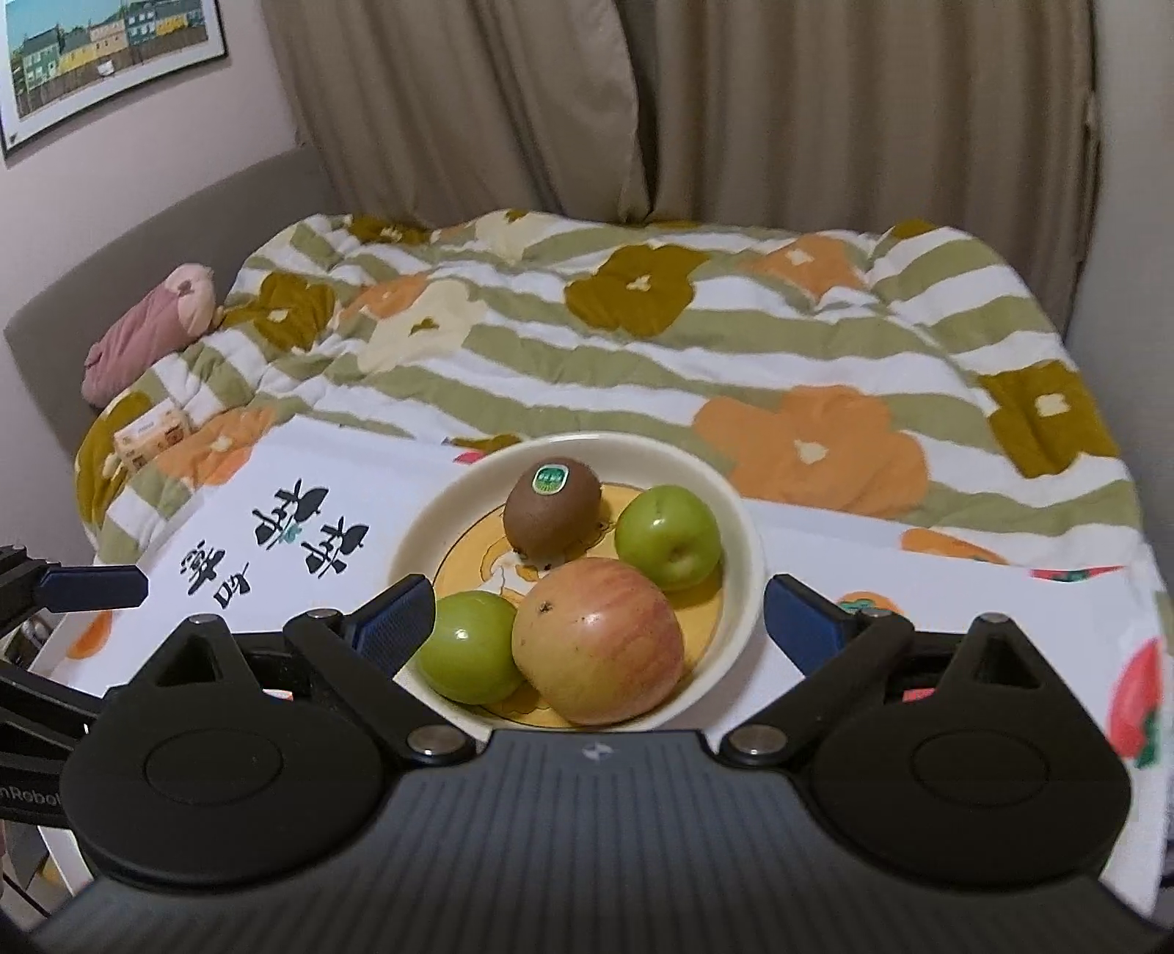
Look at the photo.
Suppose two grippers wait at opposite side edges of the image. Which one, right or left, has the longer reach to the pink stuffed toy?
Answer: right
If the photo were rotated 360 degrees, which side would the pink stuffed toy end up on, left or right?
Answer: left
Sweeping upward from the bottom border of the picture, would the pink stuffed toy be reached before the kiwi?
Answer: no
